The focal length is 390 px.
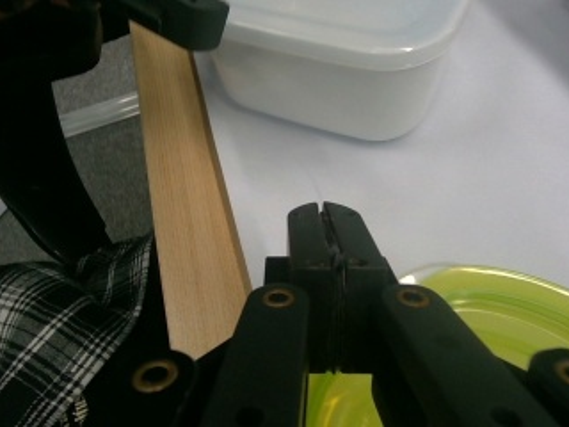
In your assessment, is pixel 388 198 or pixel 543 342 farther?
pixel 388 198

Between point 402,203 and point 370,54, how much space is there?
73mm

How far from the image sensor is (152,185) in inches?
9.36

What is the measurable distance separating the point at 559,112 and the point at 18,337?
0.332m

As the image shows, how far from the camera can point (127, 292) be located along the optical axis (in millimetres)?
291

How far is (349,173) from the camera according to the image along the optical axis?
0.198m

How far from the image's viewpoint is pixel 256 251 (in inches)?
7.24

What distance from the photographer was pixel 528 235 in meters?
0.172

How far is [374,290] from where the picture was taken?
0.251ft

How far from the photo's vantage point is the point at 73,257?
0.403m

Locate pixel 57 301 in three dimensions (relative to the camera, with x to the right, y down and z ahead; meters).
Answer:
(-0.149, 0.058, 0.254)

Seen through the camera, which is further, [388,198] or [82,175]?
[82,175]

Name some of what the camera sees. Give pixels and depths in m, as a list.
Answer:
- green lid [525, 321]: 0.142 m

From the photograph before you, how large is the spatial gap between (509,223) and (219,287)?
141mm

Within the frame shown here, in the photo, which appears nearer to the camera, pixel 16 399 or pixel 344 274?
pixel 344 274

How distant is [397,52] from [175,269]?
5.88 inches

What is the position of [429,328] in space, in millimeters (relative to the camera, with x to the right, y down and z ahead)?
(23, 18, 61)

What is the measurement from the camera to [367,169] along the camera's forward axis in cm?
19.8
